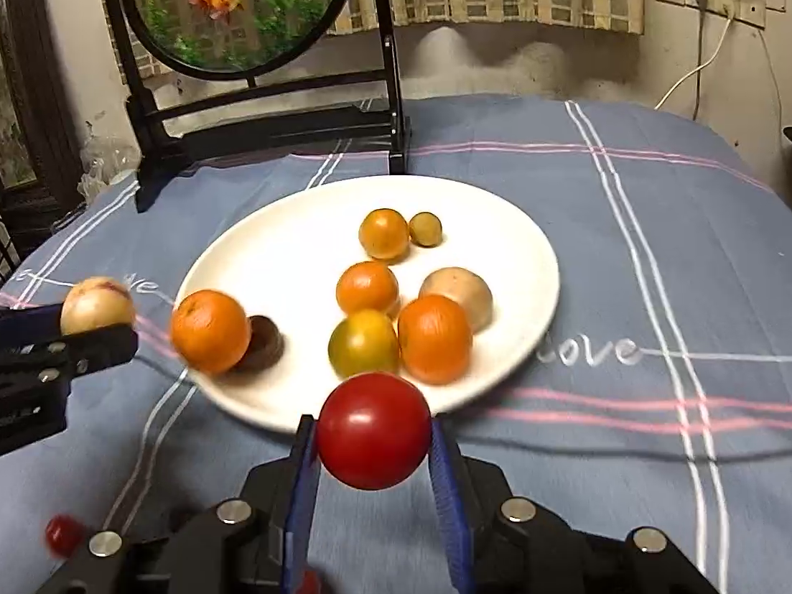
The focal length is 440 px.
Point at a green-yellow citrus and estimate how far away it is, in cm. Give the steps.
Pixel: (363, 342)
Edge pixels: (327, 347), (397, 339)
Size in the image = sqrt((397 - 327)^2 + (347 - 339)^2) = 70 px
Physical size: about 3.8 cm
Depth = focal length * physical size / size in the image = 440 * 3.8 / 70 = 23.9 cm
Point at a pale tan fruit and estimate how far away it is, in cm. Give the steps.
Pixel: (459, 287)
Edge pixels: (430, 273), (492, 315)
Size in the image = sqrt((492 - 430)^2 + (315 - 273)^2) = 75 px
Physical size: about 4.5 cm
Depth = focal length * physical size / size in the image = 440 * 4.5 / 75 = 26.4 cm
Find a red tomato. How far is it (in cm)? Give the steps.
Pixel: (373, 429)
Edge pixels: (374, 373), (374, 490)
Size in the image = 490 - 373 = 117 px
Physical size: about 3.1 cm
Depth = focal length * physical size / size in the image = 440 * 3.1 / 117 = 11.7 cm
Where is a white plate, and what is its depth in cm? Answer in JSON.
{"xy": [497, 221], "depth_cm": 31.8}
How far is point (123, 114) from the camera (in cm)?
124.8
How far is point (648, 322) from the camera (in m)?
0.243
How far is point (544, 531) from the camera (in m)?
0.067
